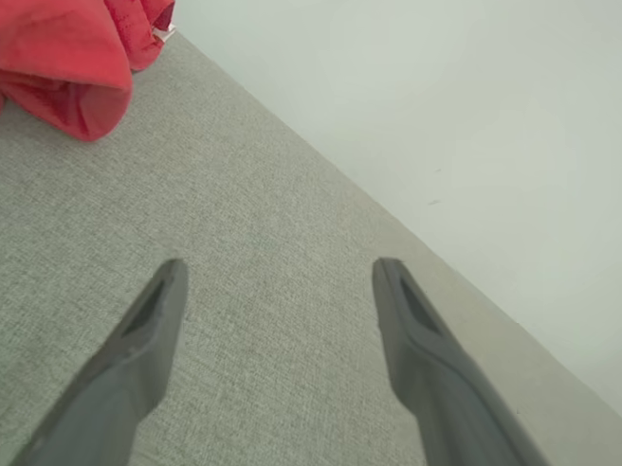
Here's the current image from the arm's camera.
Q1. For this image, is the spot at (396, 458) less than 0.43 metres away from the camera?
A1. yes

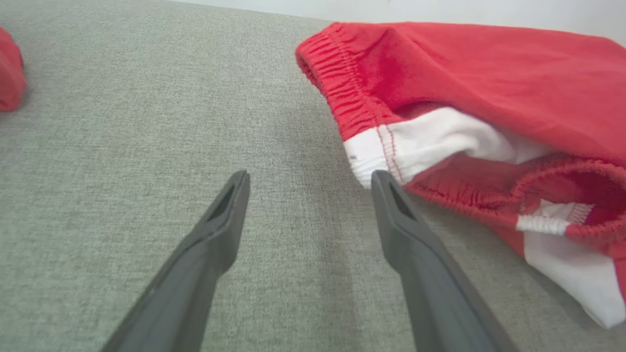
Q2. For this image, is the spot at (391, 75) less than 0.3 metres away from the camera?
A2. yes

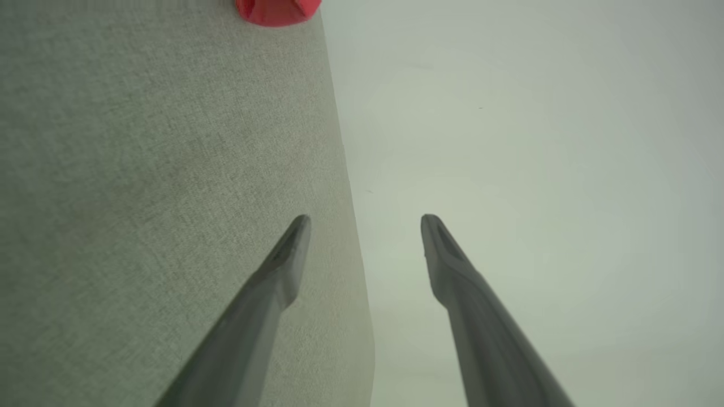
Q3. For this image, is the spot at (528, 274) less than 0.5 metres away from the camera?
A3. no

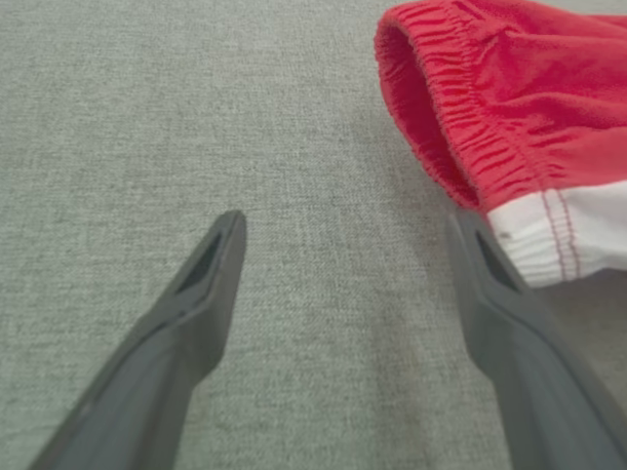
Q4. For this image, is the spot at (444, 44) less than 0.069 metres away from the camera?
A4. no

